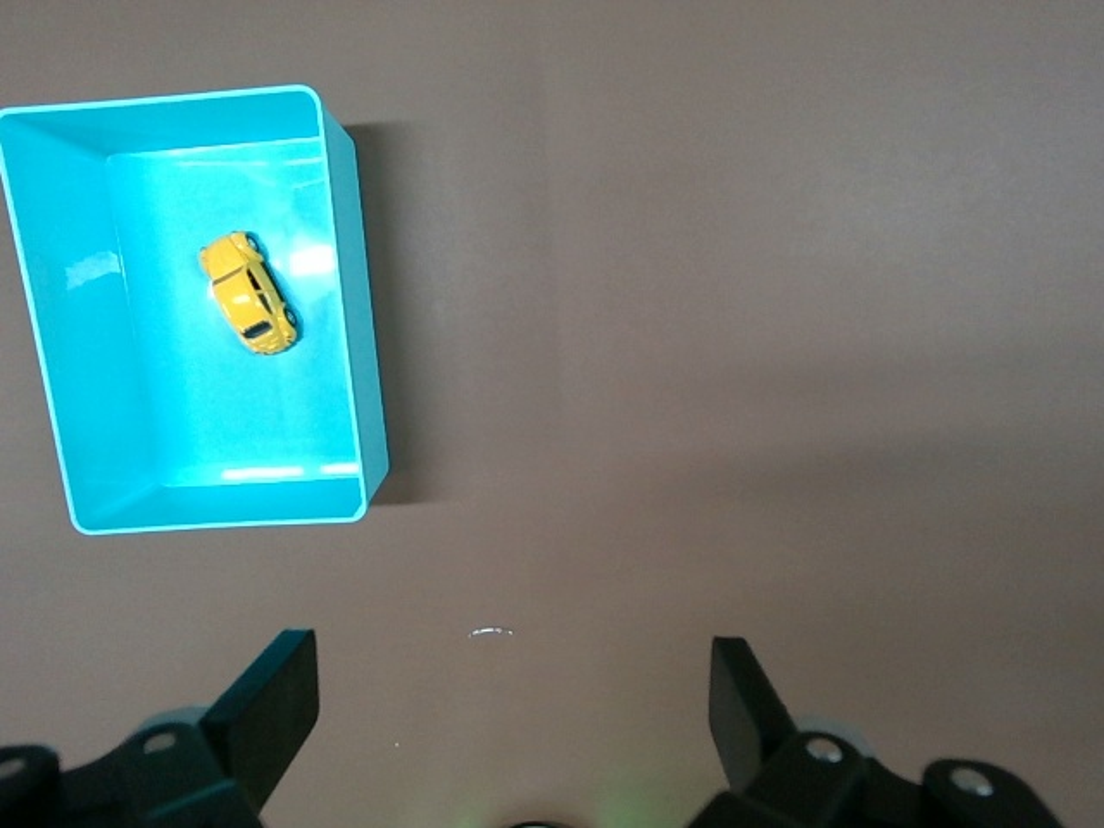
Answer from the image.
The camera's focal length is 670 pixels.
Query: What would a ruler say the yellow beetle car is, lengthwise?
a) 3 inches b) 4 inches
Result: b)
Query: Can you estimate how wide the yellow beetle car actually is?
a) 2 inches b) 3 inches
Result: a)
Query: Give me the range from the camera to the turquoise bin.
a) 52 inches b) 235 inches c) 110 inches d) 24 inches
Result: d)
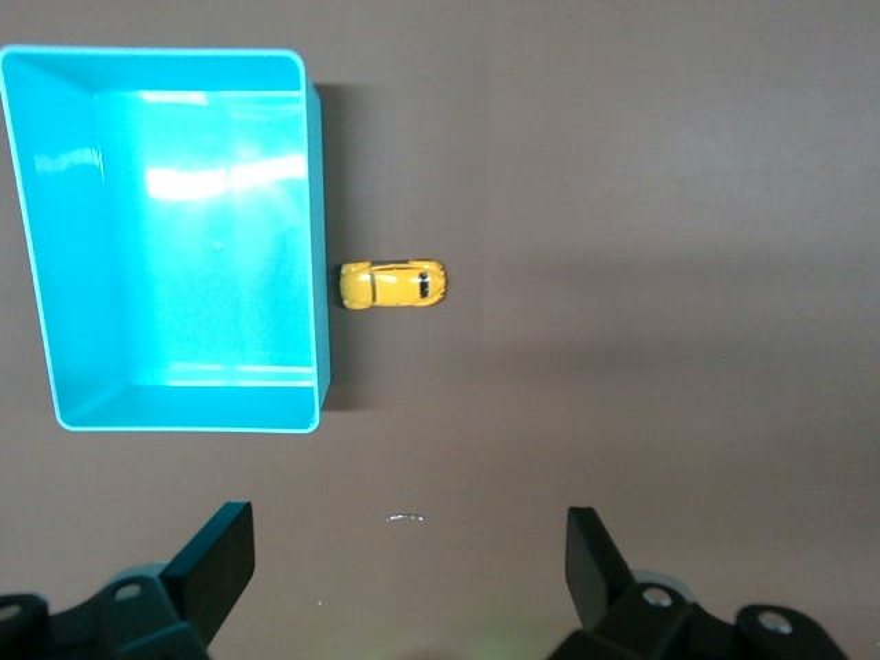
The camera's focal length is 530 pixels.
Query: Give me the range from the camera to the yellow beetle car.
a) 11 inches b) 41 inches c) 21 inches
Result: c)
